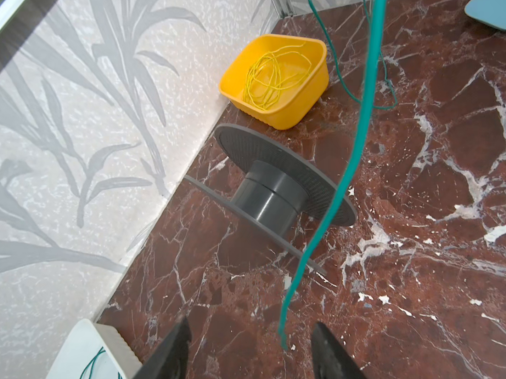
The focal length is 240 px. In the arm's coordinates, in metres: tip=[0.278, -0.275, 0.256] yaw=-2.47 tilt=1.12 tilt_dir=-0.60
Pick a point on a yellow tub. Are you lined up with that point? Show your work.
Yellow tub: pixel (299, 98)
Spot straight below the gripper: (360, 355)
Offset right in the picture ≈ -0.003 m
Offset up in the picture ≈ 0.365 m
Picture right, in the arm's axes = (cos(yaw), sin(yaw)) = (cos(-2.47), sin(-2.47)) = (-0.783, -0.622)
Picture up, in the arm's axes = (-sin(yaw), cos(yaw)) = (0.622, -0.783)
Move = offset right * picture right + offset up * picture up = -0.003 * (-0.783, -0.622) + 0.365 * (0.622, -0.783) = (0.229, -0.284) m
Target = tip + move = (0.278, -0.275) + (0.229, -0.284) = (0.507, -0.559) m
Distance to move = sqrt(0.229^2 + (-0.284)^2) = 0.365 m
Lined up (within 0.02 m)? 0.365 >= 0.02, so no
